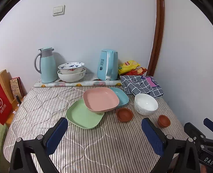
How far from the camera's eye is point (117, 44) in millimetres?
621

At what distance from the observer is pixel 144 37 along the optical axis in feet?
2.025

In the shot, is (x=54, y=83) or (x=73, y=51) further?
(x=73, y=51)

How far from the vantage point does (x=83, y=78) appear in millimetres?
606

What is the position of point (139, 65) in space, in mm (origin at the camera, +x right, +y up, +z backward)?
(242, 156, -611)

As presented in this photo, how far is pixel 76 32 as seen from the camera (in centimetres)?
51.8

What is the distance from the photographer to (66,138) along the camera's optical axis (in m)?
0.244

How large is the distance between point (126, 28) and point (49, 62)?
59.9cm

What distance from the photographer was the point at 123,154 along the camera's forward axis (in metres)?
0.222

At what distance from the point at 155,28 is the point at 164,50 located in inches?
8.77

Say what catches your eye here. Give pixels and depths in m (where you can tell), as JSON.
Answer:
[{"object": "blue plate", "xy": [120, 96]}, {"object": "blue kettle", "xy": [108, 64], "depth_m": 0.487}, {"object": "white bowl", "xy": [145, 104], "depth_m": 0.409}, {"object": "thermos jug", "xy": [46, 64], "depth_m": 0.460}, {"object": "pink plate", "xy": [100, 99], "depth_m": 0.388}, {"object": "folded checked cloth", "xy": [142, 85], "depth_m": 0.534}]

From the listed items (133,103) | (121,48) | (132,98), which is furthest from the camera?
(121,48)

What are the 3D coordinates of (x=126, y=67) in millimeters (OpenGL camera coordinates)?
(143, 141, -630)

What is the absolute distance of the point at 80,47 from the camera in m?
0.580

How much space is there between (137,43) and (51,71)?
68.4 centimetres

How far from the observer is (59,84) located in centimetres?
48.8

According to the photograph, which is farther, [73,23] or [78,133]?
[73,23]

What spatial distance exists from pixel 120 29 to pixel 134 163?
77.2cm
